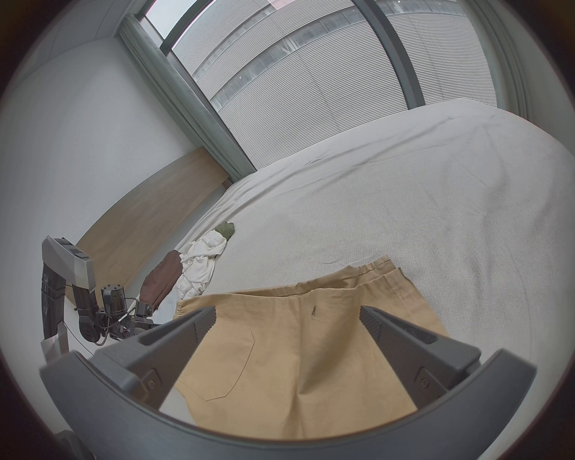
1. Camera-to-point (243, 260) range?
The camera is 0.367 m from point (243, 260).
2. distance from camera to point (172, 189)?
Around 0.936 m.
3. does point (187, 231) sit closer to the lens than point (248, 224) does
nope
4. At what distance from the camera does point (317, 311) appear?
0.137 m, roughly.
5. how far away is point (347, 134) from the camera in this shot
Maybe 0.737 m.
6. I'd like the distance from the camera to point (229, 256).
0.424 m.
